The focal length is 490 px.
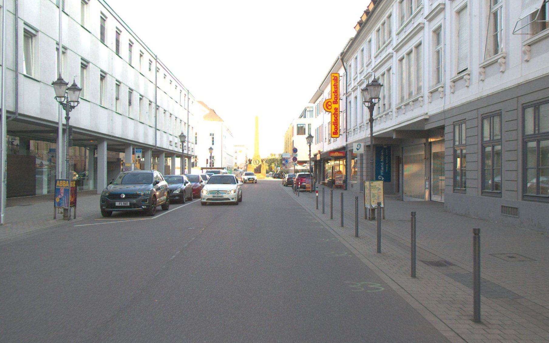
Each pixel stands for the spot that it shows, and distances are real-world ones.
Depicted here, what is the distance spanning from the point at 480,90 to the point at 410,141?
14.1 metres

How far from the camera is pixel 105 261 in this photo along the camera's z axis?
27.7ft

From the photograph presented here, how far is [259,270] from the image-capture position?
7.65 metres

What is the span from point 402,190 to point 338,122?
14.5 metres

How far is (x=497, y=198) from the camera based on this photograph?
15.0 meters

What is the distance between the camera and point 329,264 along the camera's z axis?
8.26m

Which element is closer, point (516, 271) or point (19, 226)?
point (516, 271)

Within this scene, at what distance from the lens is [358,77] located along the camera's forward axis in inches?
1483

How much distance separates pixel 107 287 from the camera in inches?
258

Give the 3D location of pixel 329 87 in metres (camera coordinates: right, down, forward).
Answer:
(6.13, -8.95, 54.85)

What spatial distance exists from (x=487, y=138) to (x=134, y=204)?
39.3 feet

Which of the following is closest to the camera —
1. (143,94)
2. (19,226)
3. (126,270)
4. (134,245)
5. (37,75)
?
(126,270)

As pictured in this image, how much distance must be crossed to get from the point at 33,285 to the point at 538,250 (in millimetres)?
8889

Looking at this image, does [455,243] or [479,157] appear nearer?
[455,243]

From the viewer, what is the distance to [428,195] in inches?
1063

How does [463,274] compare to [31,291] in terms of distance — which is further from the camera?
[463,274]

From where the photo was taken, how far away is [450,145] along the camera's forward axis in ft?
62.0

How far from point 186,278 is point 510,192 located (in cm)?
1089

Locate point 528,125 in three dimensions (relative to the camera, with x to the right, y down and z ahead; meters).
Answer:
(7.00, -1.21, 13.44)

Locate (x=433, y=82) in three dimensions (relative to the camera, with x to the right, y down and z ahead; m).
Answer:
(6.80, -3.64, 20.90)

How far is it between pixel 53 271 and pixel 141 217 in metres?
9.24

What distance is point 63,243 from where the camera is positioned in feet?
35.7

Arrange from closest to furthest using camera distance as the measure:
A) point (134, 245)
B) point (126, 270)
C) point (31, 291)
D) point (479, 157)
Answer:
1. point (31, 291)
2. point (126, 270)
3. point (134, 245)
4. point (479, 157)
